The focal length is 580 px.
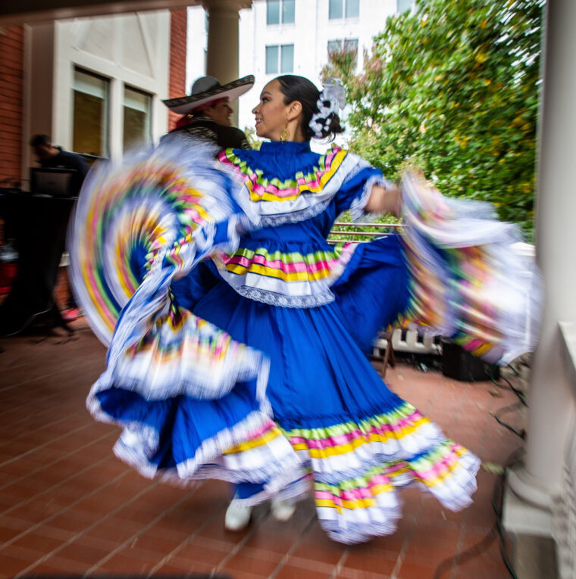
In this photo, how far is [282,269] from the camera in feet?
6.41

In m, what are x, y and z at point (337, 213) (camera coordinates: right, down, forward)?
(0.18, -0.27, 2.11)

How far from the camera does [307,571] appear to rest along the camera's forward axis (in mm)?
1782

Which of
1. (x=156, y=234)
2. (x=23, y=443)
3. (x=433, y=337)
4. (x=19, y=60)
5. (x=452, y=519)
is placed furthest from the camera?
(x=19, y=60)

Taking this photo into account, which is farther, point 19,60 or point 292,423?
point 19,60

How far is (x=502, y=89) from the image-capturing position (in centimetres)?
460

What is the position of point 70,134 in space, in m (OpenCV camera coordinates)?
(-2.41, -1.72, 6.46)

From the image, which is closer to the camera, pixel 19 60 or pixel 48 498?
pixel 48 498

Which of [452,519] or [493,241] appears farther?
[452,519]

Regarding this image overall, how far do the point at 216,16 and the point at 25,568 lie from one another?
5471 millimetres

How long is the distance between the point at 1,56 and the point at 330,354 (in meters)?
5.61

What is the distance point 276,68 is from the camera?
2092 cm

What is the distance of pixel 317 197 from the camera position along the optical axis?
1976mm

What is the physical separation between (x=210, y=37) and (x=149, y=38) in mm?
2024

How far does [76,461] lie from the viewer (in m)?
2.59

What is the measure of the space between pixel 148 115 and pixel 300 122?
6.39 meters

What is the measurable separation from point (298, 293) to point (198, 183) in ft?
1.58

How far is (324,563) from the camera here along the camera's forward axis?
183 centimetres

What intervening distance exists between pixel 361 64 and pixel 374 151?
7.22m

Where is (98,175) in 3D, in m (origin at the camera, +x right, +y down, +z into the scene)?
(-0.60, -0.36, 1.83)

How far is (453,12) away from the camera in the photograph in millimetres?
4914

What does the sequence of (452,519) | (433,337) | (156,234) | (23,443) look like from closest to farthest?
(156,234), (452,519), (23,443), (433,337)

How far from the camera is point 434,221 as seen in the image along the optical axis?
6.10 ft
